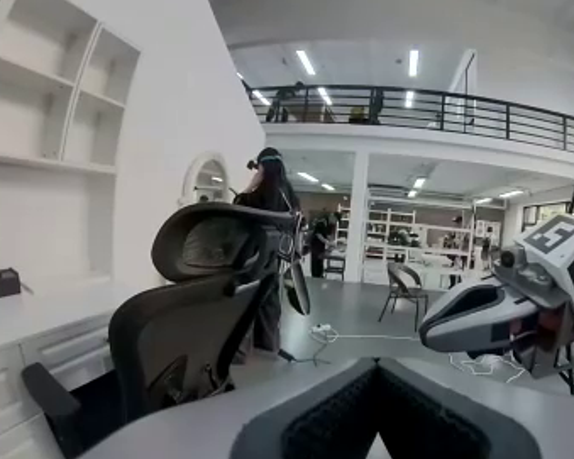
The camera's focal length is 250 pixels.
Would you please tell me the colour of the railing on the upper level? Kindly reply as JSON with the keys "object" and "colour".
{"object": "railing", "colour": "black"}
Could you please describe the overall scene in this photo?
This is a bright, spacious indoor room with white walls, a grey floor and an upper level bordered by a railing. A person with long dark hair stands behind a swivel chair near some white furniture on the left, and more shelving and another person can be seen in the background. Parts of robotic grippers appear in the foreground and on the right.
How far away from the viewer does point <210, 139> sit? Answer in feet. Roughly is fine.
around 7 feet
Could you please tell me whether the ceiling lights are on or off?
The ceiling lights are on.
